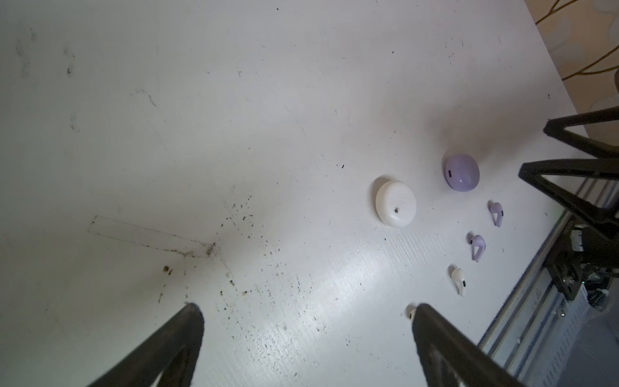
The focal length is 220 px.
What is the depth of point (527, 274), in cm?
32.0
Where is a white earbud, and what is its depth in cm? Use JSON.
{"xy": [456, 274], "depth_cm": 26.3}
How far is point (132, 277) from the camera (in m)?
0.157
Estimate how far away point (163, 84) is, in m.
0.184
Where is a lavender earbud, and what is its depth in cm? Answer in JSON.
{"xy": [495, 208], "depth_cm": 31.2}
